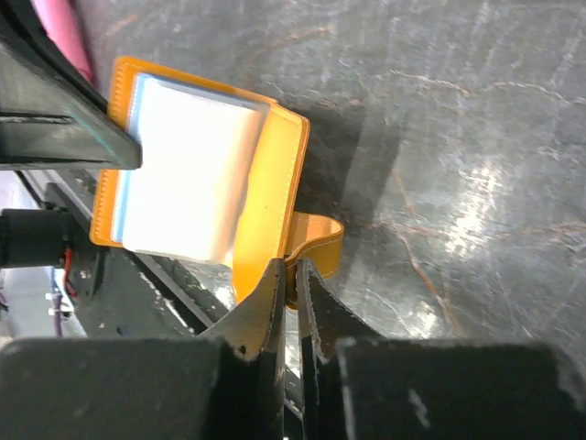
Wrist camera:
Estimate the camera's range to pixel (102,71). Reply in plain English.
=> The z-distance from the camera to pixel (102,71) is 40.7 cm.
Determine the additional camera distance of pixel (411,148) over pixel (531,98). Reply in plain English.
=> The extra depth of pixel (411,148) over pixel (531,98) is 3.1 cm.
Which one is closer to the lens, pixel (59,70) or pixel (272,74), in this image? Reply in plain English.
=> In this photo, of pixel (59,70) and pixel (272,74), the one closer to the camera is pixel (59,70).
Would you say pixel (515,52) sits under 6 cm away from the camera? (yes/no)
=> no
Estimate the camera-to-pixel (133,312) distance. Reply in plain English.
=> The range from the camera to pixel (133,312) is 33.8 cm.
